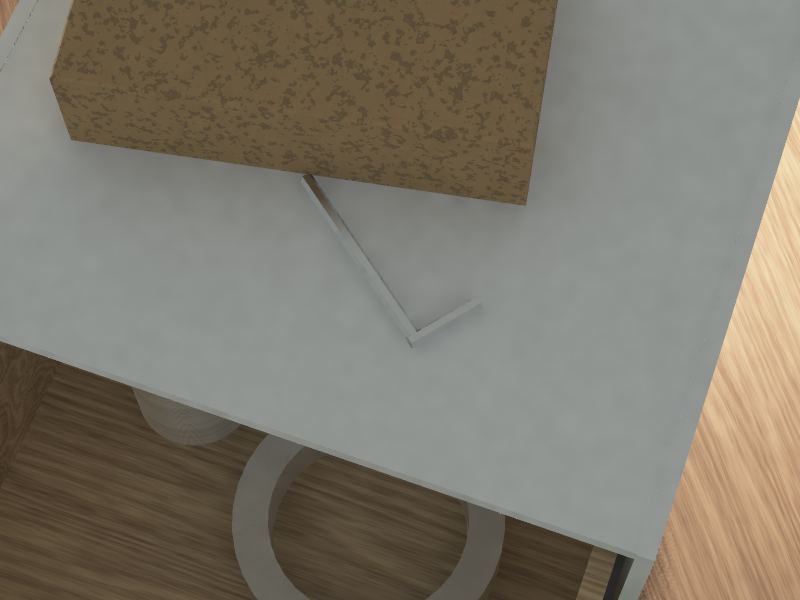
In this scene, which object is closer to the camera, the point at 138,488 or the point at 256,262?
the point at 256,262

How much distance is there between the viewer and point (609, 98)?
1.958ft

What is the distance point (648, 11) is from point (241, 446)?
23.7cm

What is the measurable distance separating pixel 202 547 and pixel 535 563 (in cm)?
13.0

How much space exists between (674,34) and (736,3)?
2.6cm

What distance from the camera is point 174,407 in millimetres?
665

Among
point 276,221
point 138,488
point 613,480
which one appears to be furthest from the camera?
point 138,488

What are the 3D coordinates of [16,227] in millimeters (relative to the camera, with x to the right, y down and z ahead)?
(-126, -24, 579)

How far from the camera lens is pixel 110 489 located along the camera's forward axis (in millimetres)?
698

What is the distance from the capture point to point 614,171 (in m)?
0.585

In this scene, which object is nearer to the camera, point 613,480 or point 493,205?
point 613,480

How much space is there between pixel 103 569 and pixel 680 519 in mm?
576

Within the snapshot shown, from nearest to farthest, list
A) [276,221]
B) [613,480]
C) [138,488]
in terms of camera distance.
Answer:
[613,480]
[276,221]
[138,488]

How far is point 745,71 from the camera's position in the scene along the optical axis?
0.601 metres

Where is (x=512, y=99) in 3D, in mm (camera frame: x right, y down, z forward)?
(35, -62, 550)

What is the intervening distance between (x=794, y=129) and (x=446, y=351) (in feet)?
2.614

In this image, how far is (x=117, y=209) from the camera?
22.88 inches

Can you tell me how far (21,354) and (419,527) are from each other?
0.549 feet

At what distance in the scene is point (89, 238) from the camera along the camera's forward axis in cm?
57.7

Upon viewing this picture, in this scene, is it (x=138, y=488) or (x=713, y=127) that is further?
(x=138, y=488)

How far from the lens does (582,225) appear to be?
57.7cm

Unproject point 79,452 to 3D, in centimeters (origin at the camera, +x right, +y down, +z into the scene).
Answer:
(-12.8, 6.1, 70.4)

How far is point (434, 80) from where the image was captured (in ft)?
1.815
